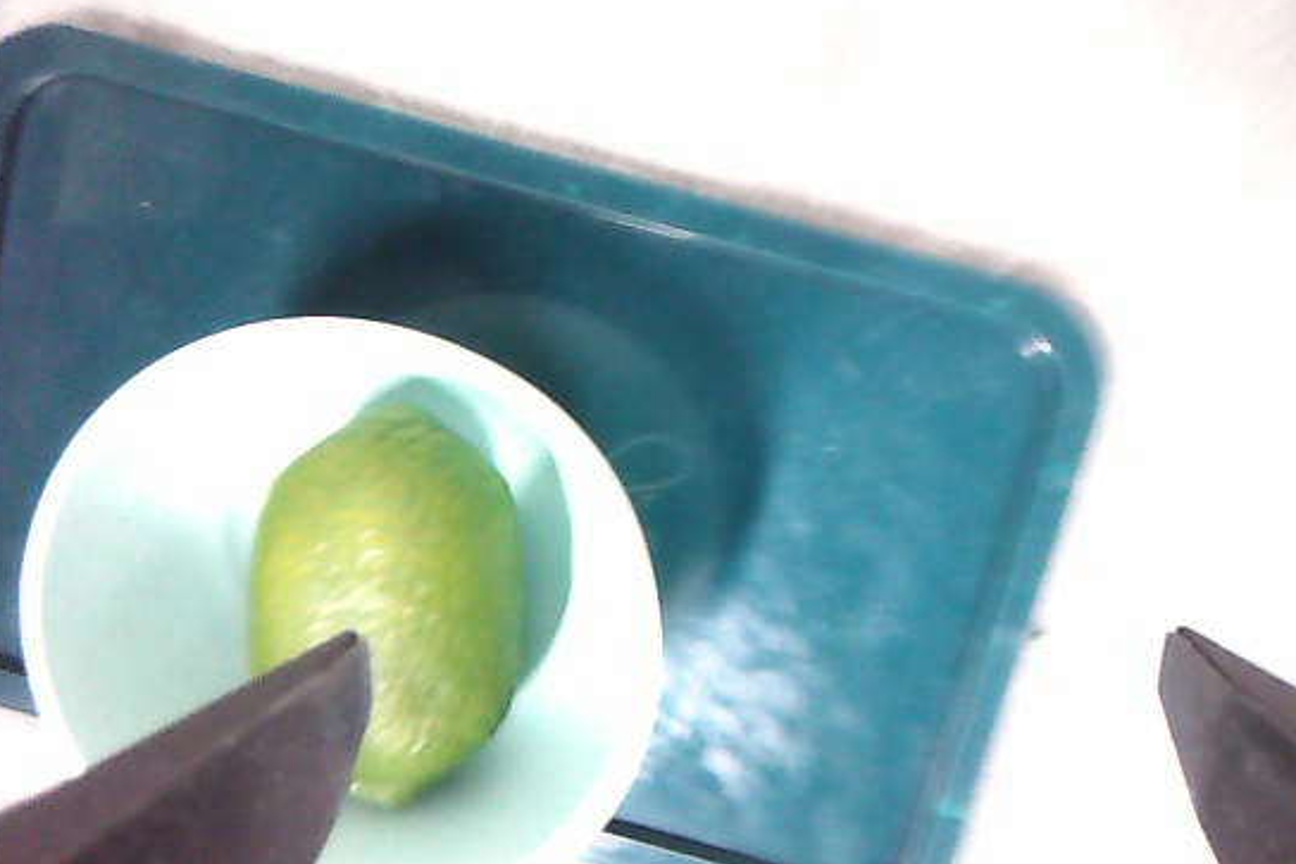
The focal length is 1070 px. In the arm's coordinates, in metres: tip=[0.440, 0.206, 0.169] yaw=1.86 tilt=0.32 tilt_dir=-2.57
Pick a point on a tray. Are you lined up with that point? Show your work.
Tray: at (844, 422)
Where the gripper would land: (815, 497)
Gap right in the image ~ 0.006 m
Gap up in the image ~ 0.018 m
Image right, in the arm's axes = (cos(yaw), sin(yaw)) = (cos(1.86), sin(1.86)) = (-0.285, 0.958)
Image up, in the arm's axes = (-sin(yaw), cos(yaw)) = (-0.958, -0.285)
Move = gap right * image right + gap up * image up = 0.006 * (-0.285, 0.958) + 0.018 * (-0.958, -0.285) = (-0.019, 0.001) m
Goal = tip + move = (0.440, 0.206) + (-0.019, 0.001) = (0.421, 0.207) m
Length of the move = sqrt((-0.019)**2 + 0.001**2) = 0.019 m
Lined up (within 0.02 m)? 0.019 < 0.02, so yes
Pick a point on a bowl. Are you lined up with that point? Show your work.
Bowl: at (134, 574)
Where the gripper would land: (815, 497)
Gap right in the image ~ -0.133 m
Gap up in the image ~ -0.012 m
Image right, in the arm's axes = (cos(yaw), sin(yaw)) = (cos(1.86), sin(1.86)) = (-0.285, 0.958)
Image up, in the arm's axes = (-sin(yaw), cos(yaw)) = (-0.958, -0.285)
Move = gap right * image right + gap up * image up = -0.133 * (-0.285, 0.958) + (-0.012) * (-0.958, -0.285) = (0.049, -0.124) m
Goal = tip + move = (0.440, 0.206) + (0.049, -0.124) = (0.489, 0.082) m
Length of the move = sqrt(0.049**2 + (-0.124)**2) = 0.133 m
Lined up (within 0.02 m)? 0.133 >= 0.02, so no
